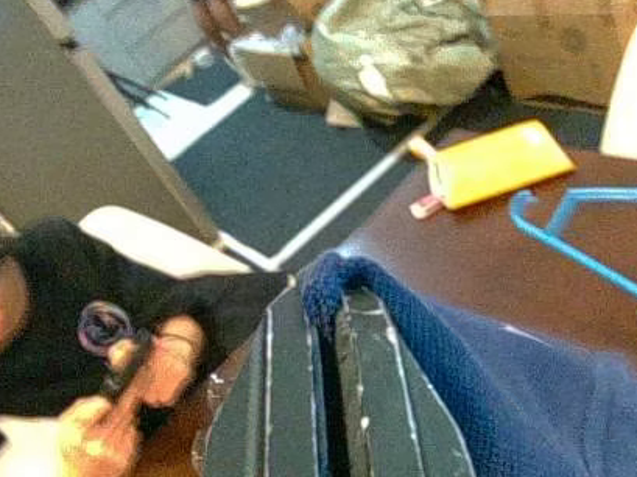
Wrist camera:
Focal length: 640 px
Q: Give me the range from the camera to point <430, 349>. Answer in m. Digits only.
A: 0.108
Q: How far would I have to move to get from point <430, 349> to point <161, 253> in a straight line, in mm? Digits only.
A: 1093
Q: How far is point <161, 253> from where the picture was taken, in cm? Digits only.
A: 115.6
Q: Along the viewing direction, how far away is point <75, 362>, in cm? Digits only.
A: 88.7
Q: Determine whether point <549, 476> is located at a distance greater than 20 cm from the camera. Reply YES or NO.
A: NO
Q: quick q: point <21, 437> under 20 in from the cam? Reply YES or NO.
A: NO
